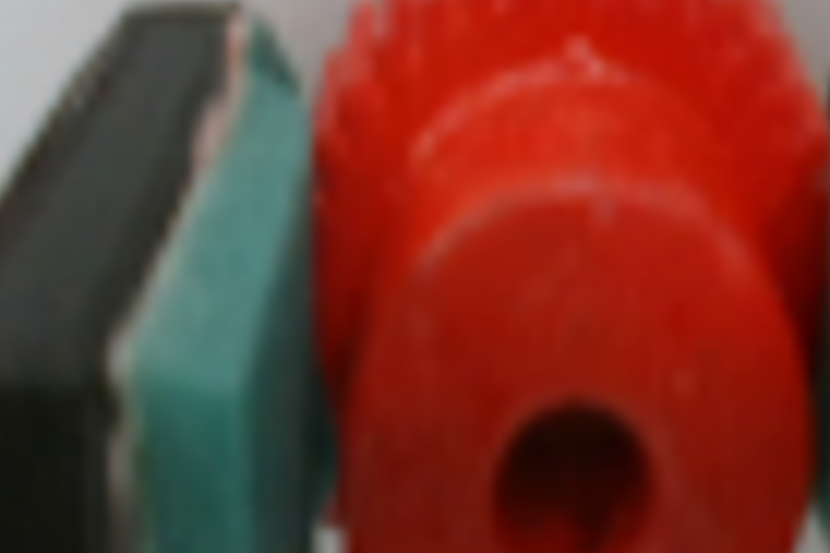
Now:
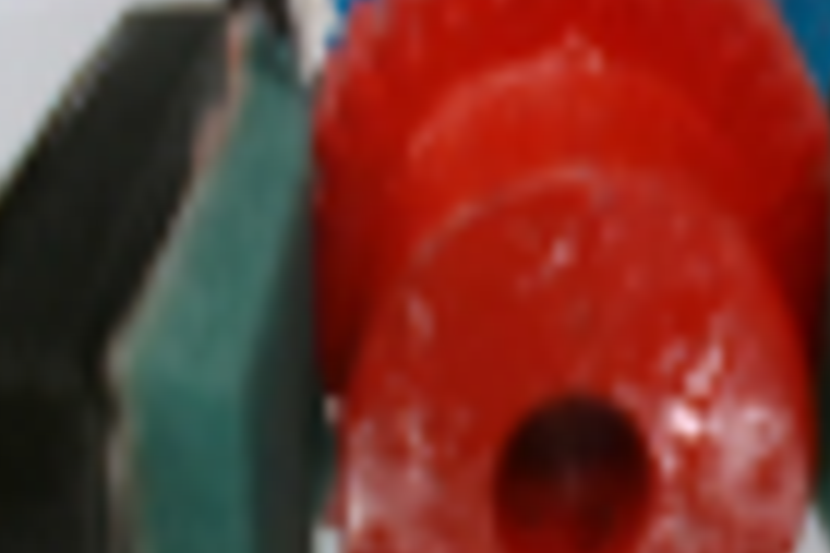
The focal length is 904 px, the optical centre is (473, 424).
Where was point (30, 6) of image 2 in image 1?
out of view
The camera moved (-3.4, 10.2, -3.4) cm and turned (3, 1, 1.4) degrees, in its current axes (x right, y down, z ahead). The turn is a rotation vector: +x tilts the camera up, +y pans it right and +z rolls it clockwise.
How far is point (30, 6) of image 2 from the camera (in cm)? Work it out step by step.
In image 1: out of view, so can't triangulate
Estimated depth ≈ 24.7 cm
